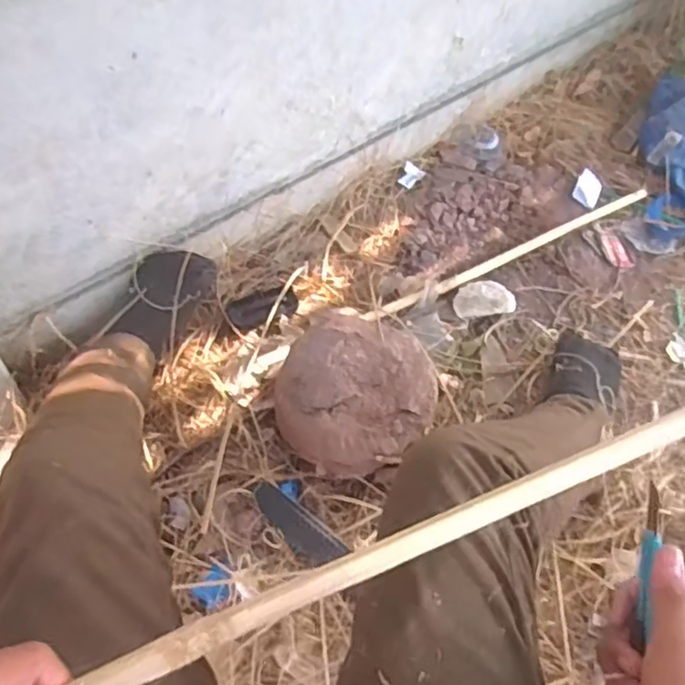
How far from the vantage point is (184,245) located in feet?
3.26

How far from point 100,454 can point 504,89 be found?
42.43 inches

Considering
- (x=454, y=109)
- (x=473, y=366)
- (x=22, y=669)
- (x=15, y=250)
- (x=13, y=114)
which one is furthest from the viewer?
(x=454, y=109)

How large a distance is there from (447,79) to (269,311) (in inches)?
20.58

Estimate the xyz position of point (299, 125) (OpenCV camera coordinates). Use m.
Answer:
(-0.065, -0.327, 1.003)

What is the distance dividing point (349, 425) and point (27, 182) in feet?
1.58

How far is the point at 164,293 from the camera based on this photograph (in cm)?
97.6

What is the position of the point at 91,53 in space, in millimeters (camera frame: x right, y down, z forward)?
(-270, -311, 716)

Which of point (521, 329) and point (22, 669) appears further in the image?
point (521, 329)

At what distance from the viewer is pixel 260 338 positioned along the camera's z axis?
1003mm

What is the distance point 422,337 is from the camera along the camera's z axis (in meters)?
1.03

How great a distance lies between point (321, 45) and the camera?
36.49 inches

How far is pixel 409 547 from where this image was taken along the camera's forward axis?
354 mm

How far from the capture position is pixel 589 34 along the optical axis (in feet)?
4.54

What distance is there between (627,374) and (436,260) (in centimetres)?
35.4

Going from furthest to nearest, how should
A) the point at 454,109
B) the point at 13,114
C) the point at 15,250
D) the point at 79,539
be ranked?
the point at 454,109, the point at 15,250, the point at 13,114, the point at 79,539

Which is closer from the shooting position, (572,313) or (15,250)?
(15,250)

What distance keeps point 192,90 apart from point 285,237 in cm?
33.7

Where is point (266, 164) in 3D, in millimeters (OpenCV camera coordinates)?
(-116, -270, 1010)

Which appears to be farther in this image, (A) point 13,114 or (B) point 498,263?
(B) point 498,263

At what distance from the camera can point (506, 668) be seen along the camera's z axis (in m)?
0.44

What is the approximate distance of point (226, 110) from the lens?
892 mm

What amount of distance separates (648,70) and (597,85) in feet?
0.34
